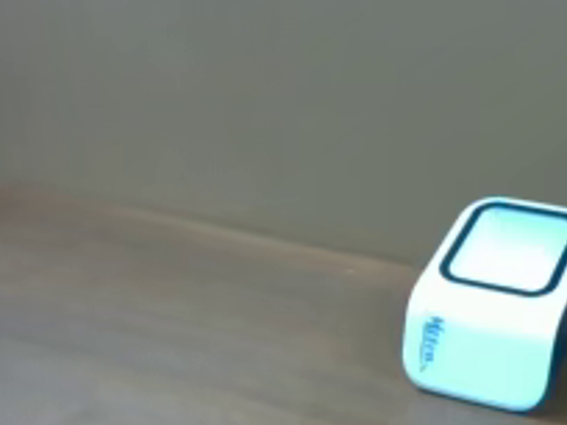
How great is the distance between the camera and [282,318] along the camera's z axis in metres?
0.624

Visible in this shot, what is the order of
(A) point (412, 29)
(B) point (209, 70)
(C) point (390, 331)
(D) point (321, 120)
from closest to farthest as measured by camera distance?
1. (C) point (390, 331)
2. (A) point (412, 29)
3. (D) point (321, 120)
4. (B) point (209, 70)

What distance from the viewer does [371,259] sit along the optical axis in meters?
0.722

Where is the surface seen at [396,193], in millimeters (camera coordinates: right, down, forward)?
(88, -15, 698)

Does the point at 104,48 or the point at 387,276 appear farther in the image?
the point at 104,48

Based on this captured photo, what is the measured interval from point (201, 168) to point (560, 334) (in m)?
0.408

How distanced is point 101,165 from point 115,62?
98 mm

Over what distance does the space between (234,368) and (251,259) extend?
0.184m

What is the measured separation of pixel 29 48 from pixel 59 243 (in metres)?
0.202

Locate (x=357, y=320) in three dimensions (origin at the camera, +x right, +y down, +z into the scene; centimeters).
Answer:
(5.1, 7.4, 61.5)

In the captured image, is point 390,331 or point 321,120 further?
point 321,120

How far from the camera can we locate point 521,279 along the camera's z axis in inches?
19.67

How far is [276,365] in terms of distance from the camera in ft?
1.827

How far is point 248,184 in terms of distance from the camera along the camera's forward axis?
0.780 m

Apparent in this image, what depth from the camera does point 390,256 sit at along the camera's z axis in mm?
718

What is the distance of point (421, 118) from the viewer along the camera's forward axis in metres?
0.670

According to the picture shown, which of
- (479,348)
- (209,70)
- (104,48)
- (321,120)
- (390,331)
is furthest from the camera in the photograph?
(104,48)

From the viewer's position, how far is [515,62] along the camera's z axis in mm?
616

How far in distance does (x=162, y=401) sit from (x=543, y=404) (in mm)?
216

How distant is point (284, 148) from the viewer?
74.9 cm

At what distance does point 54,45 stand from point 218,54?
0.176m

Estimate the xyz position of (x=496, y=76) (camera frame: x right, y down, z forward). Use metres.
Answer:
(0.148, -0.095, 0.626)

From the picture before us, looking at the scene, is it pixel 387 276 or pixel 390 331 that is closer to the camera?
pixel 390 331
